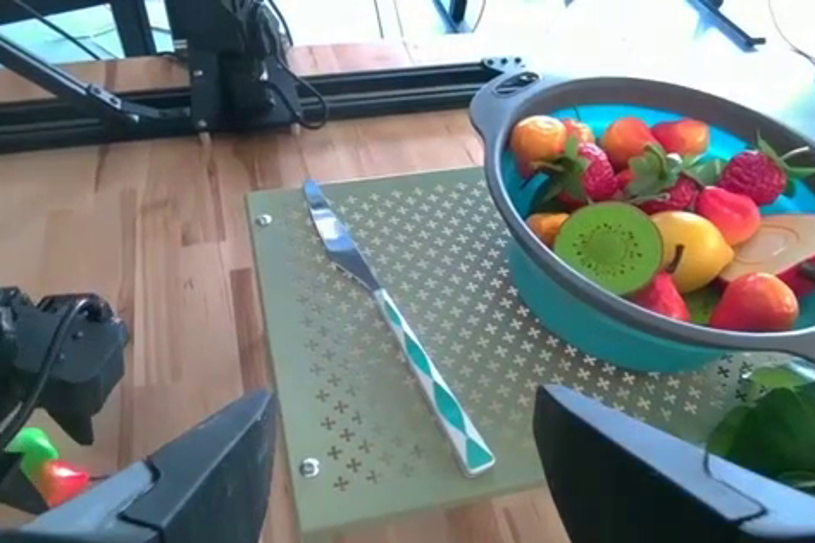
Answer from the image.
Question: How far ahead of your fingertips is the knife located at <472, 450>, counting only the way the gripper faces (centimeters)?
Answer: Approximately 13.0cm.

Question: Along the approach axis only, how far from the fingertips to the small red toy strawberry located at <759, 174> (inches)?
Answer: 8.3in in the pointing direction.

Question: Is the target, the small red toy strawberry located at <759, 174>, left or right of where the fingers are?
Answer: Right!

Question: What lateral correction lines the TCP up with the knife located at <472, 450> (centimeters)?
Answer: 4.2cm to the right or so.

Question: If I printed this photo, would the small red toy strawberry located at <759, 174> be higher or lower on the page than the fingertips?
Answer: The small red toy strawberry located at <759, 174> is higher in the photo.

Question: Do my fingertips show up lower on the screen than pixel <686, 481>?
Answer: No.

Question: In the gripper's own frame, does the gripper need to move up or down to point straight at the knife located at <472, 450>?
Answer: It's down.

